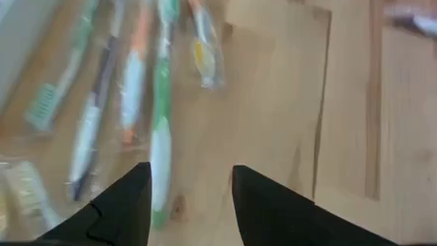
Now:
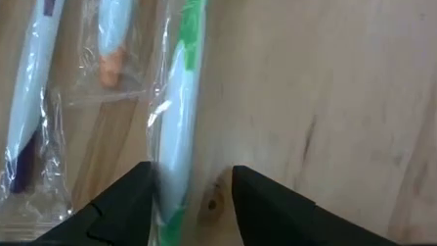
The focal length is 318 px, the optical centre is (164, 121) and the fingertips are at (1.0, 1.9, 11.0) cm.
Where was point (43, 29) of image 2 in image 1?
[93, 114]
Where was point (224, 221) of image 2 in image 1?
[184, 218]
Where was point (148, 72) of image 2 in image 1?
[147, 136]
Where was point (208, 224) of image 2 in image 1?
[175, 220]
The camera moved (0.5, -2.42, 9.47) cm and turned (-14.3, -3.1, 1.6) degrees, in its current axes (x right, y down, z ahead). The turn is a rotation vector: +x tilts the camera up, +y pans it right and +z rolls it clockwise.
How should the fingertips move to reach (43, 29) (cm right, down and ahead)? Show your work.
Match in image 1: (93, 114)
Lens distortion: small
Without the rotation = (93, 114) rotated by (14.3, 3.1, -1.6) degrees = (107, 35)
Shift in x = 107 - 43 = 64 px
Pixels from centre = 107 - 164 = -57 px
Depth = (focal length * move right - pixels from centre * move ahead) / shift = (318 * 0.5 - (-57) * 9.47) / 64 = (159 - (-539.79)) / 64 = 698.79 / 64 = 10.9 cm
Right of the camera = (x - centre x) * depth / focal length = (43 - 164) * 10.9 / 318 = -4.1 cm
Down from the camera = (y - centre y) * depth / focal length = (29 - 121) * 10.9 / 318 = -3.2 cm
From the fingertips = (right, down, depth) - fingertips = (-4.1, -3.2, 10.9) - (1.0, 1.9, 11.0) = (-5.1, -5.1, -0.1) cm
Between the fingers? no
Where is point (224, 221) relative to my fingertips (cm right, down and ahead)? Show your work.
Match in image 1: (184, 218)
Lens distortion: small
Without the rotation = (184, 218) rotated by (14.3, 3.1, -1.6) degrees = (202, 135)
Shift in y = 135 - 221 = -86 px
Pixels from centre = 135 - 121 = 14 px
Depth = (focal length * move down - pixels from centre * move ahead) / shift = (318 * (-2.42) - 14 * 9.47) / (-86) = (-769.56 - 132.58) / (-86) = -902.14 / (-86) = 10.5 cm
Right of the camera = (x - centre x) * depth / focal length = (224 - 164) * 10.5 / 318 = 2.0 cm
Down from the camera = (y - centre y) * depth / focal length = (221 - 121) * 10.5 / 318 = 3.3 cm
From the fingertips = (right, down, depth) - fingertips = (2.0, 3.3, 10.5) - (1.0, 1.9, 11.0) = (1.0, 1.4, -0.5) cm
Between the fingers? maybe
